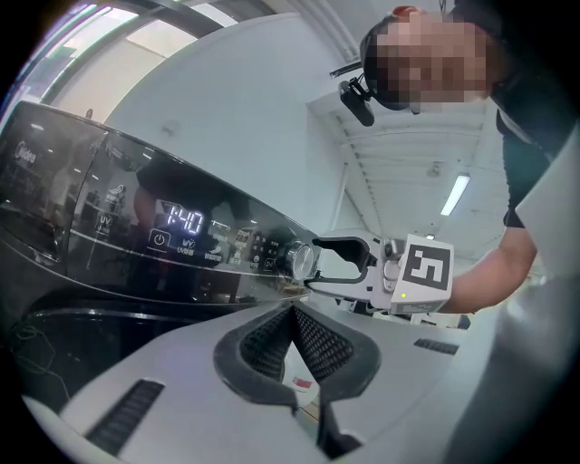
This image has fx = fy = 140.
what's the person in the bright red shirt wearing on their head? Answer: the shirt is actually dark, not red, and there's a dark device strapped to their head.
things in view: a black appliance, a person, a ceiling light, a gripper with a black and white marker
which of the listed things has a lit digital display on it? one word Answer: appliance
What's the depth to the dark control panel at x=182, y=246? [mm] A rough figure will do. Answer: around 109 mm
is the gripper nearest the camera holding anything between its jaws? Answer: no, there's nothing gripped between the nearest jaws.
